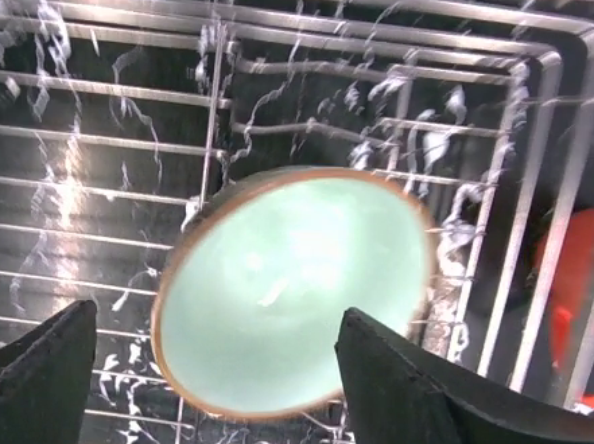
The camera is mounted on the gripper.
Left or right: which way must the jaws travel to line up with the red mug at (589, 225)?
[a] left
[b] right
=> b
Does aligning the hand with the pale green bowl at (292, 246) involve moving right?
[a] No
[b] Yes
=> b
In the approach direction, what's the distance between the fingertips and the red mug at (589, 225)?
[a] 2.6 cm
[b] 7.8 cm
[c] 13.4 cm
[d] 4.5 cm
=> c
